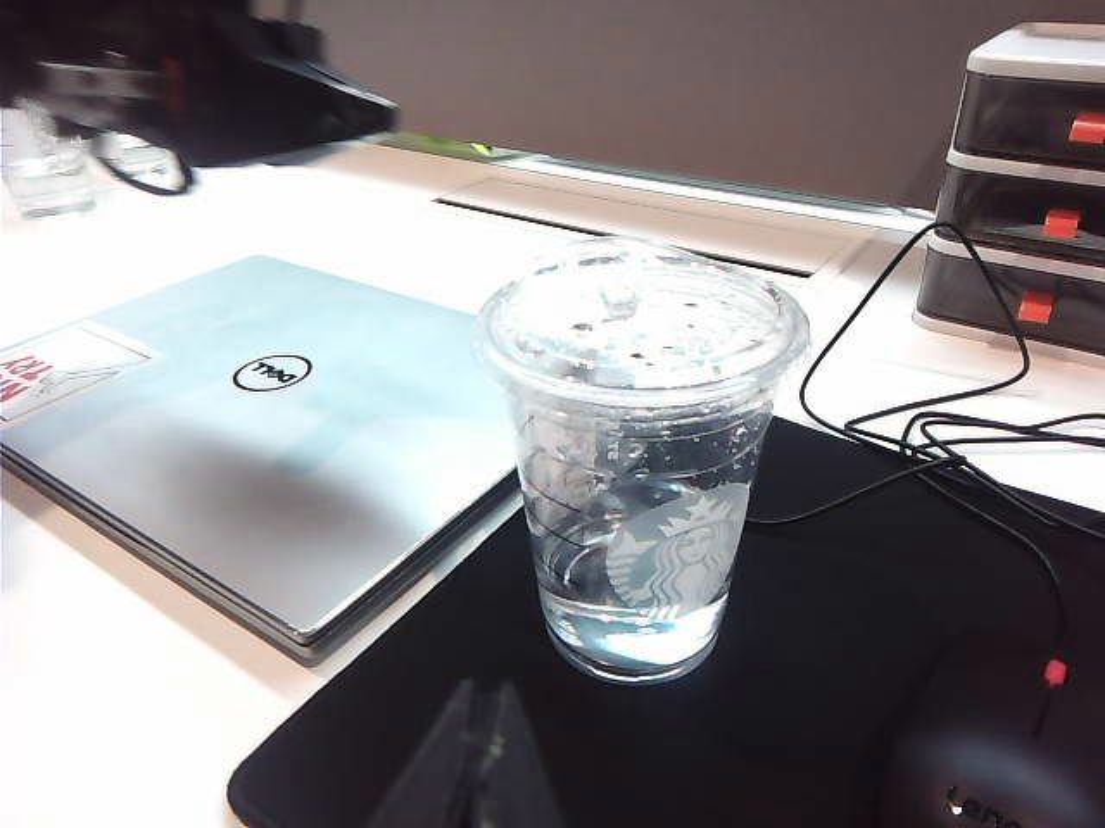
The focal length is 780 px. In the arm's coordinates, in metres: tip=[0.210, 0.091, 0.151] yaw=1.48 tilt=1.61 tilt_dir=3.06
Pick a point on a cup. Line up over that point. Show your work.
Cup: at (639, 354)
Spot straight below the gripper: below the picture
Offset right in the picture: about 0.027 m
Offset up in the picture: about 0.124 m
Picture right, in the arm's axes = (cos(yaw), sin(yaw)) = (cos(1.48), sin(1.48)) = (0.091, 0.996)
Picture up, in the arm's axes = (-sin(yaw), cos(yaw)) = (-0.996, 0.091)
Move = offset right * picture right + offset up * picture up = 0.027 * (0.091, 0.996) + 0.124 * (-0.996, 0.091) = (-0.121, 0.038) m
Goal = tip + move = (0.210, 0.091) + (-0.121, 0.038) = (0.089, 0.129) m
Distance to move = sqrt((-0.121)^2 + 0.038^2) = 0.127 m
Lined up to begin with (within 0.02 m)? 0.127 >= 0.02, so no
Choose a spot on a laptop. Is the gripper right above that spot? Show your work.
Laptop: at (285, 432)
Spot straight below the gripper: below the picture
Offset right in the picture: about -0.127 m
Offset up in the picture: about 0.250 m
Picture right, in the arm's axes = (cos(yaw), sin(yaw)) = (cos(1.48), sin(1.48)) = (0.091, 0.996)
Picture up, in the arm's axes = (-sin(yaw), cos(yaw)) = (-0.996, 0.091)
Move = offset right * picture right + offset up * picture up = -0.127 * (0.091, 0.996) + 0.250 * (-0.996, 0.091) = (-0.261, -0.104) m
Goal = tip + move = (0.210, 0.091) + (-0.261, -0.104) = (-0.051, -0.013) m
Distance to move = sqrt((-0.261)^2 + (-0.104)^2) = 0.281 m
Lined up (within 0.02 m)? 0.281 >= 0.02, so no
